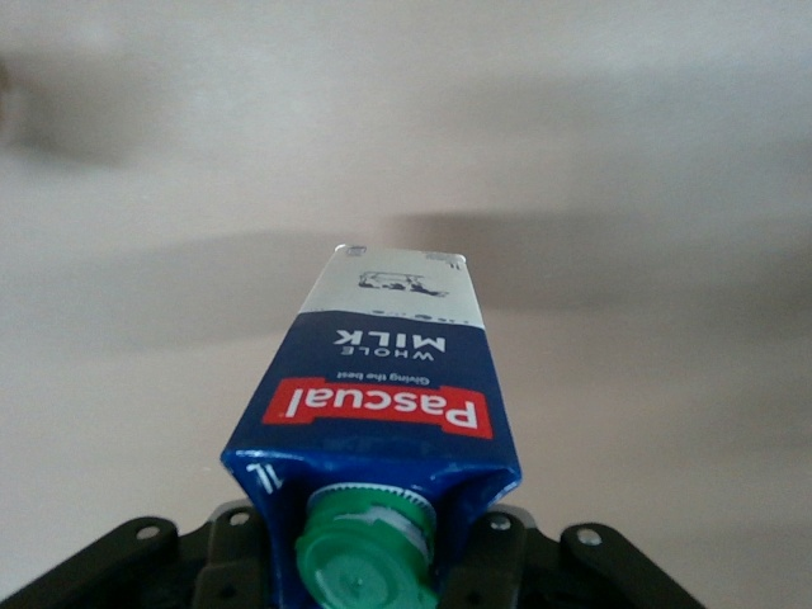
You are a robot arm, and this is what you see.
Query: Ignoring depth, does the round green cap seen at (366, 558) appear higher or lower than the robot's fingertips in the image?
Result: lower
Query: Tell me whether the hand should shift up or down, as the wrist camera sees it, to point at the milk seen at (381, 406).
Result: up
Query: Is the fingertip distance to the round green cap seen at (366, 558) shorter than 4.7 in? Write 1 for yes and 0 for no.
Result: 1
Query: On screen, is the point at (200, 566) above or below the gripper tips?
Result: below
